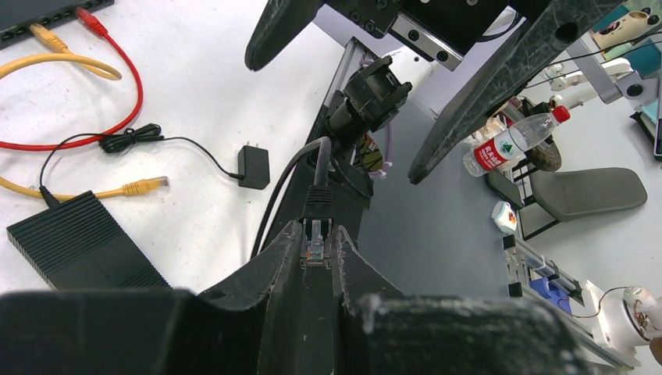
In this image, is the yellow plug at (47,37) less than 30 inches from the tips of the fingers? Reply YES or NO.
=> YES
